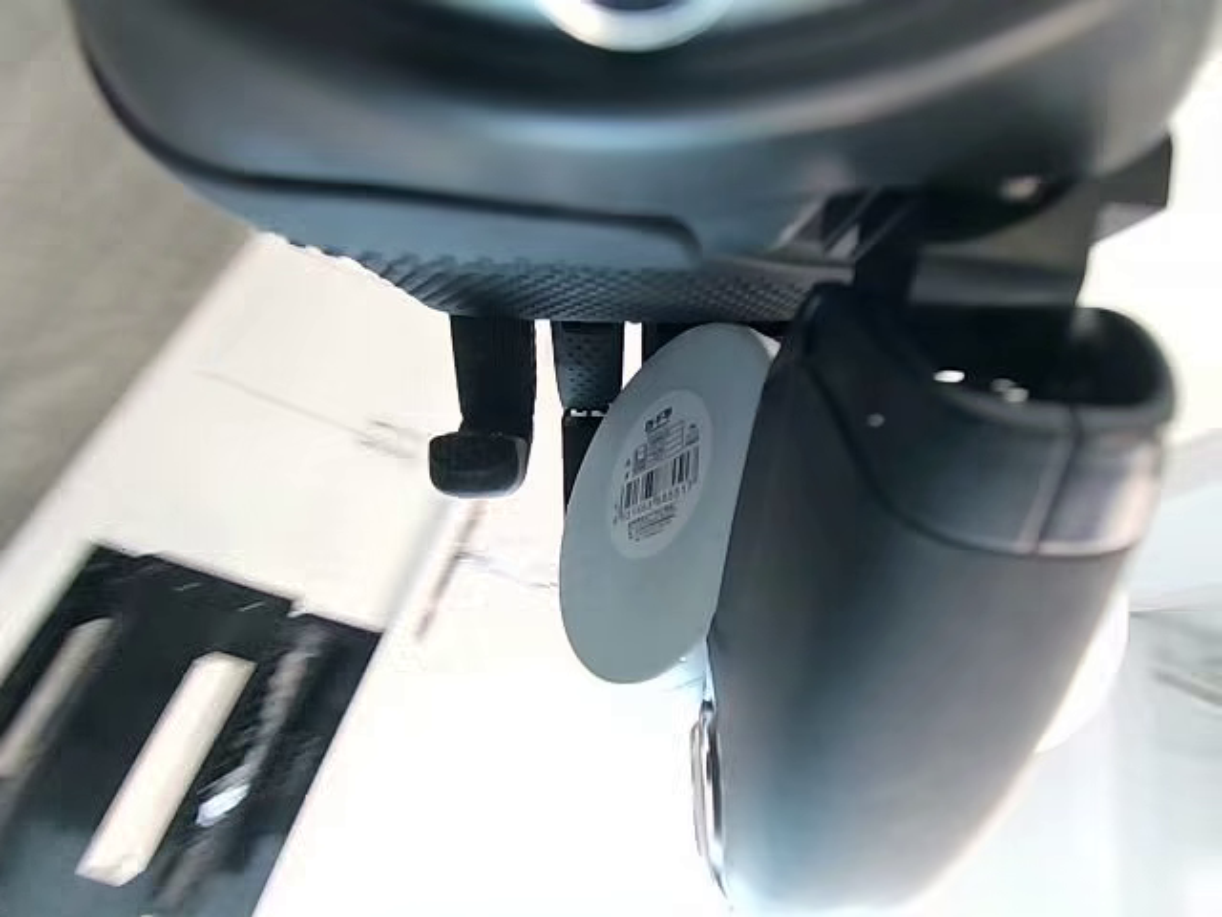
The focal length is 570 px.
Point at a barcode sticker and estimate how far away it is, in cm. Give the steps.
Position in the image: (663, 457)
Edges: (638, 557), (679, 392)
Size in the image = √((679 - 638)² + (557 - 392)²) = 170 px
Physical size ≈ 2.9 cm
Distance = focal length · physical size / size in the image = 570 · 2.9 / 170 = 9.7 cm
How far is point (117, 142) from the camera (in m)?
0.987
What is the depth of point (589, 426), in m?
0.152
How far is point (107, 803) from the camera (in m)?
0.791
